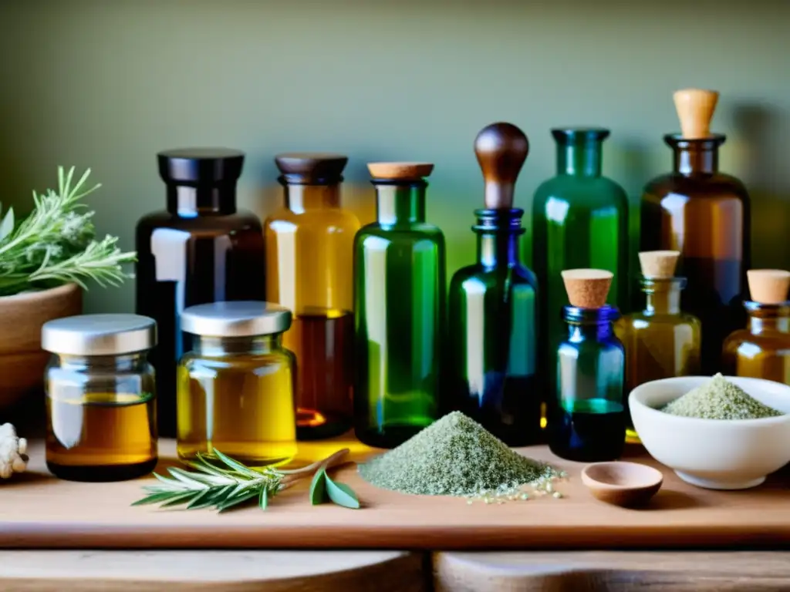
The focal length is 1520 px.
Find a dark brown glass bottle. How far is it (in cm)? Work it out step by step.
Location: (194, 255)
Edge pixels: (160, 432), (217, 149)
Size in pixels = sqrt((217 - 160)**2 + (432 - 149)**2) = 289 px
Actual size ~ 14.6 cm
Depth = focal length * actual size / size in pixels = 1520 * 14.6 / 289 = 76.8 cm
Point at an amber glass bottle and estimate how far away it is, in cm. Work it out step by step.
Location: (316, 288)
Edge pixels: (306, 153), (323, 437)
Size in pixels = sqrt((323 - 306)**2 + (437 - 153)**2) = 285 px
Actual size ~ 14.8 cm
Depth = focal length * actual size / size in pixels = 1520 * 14.8 / 285 = 78.9 cm
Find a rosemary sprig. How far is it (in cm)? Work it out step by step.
Location: (241, 485)
Edge pixels: (143, 488), (350, 488)
Size in pixels = 350 - 143 = 207 px
Actual size ~ 9.3 cm
Depth = focal length * actual size / size in pixels = 1520 * 9.3 / 207 = 68.3 cm
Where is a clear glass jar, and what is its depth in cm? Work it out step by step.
Location: (99, 396)
Edge pixels: (98, 314), (101, 480)
Size in pixels = sqrt((101 - 98)**2 + (480 - 314)**2) = 166 px
Actual size ~ 7.6 cm
Depth = focal length * actual size / size in pixels = 1520 * 7.6 / 166 = 69.6 cm
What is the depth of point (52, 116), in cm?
84.1
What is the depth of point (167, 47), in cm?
83.2
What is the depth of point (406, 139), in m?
0.83
